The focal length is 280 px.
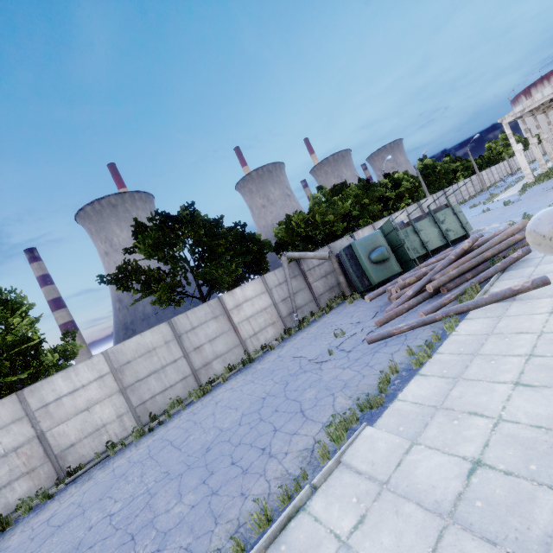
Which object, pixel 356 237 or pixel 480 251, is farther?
pixel 356 237

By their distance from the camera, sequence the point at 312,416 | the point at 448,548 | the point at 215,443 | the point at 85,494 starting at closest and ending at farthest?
the point at 448,548
the point at 312,416
the point at 215,443
the point at 85,494

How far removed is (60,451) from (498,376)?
14433 millimetres

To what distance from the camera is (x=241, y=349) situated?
15031 mm

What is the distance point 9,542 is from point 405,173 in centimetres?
5686

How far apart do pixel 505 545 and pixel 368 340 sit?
21.8 feet

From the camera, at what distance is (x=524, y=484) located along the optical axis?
140 inches

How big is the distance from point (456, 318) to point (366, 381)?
350 cm

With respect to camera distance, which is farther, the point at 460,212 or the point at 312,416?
the point at 460,212

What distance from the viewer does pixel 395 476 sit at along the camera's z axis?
4.47 metres

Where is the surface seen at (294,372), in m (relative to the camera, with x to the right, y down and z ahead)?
(0.66, 3.62, 10.38)

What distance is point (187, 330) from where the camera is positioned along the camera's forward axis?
13.9 meters

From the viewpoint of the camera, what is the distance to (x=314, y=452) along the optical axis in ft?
17.6

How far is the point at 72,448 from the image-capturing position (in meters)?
10.7

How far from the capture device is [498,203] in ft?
96.8

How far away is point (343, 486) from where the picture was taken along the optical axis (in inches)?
186

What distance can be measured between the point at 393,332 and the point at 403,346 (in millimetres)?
849

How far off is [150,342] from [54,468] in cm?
541

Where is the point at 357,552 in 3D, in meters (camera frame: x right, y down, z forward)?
(1.07, 3.66, 3.67)

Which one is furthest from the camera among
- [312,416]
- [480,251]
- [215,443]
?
[480,251]

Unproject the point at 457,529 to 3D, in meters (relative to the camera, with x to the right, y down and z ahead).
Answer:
(2.24, 3.12, 3.42)

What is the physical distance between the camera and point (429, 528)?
140 inches
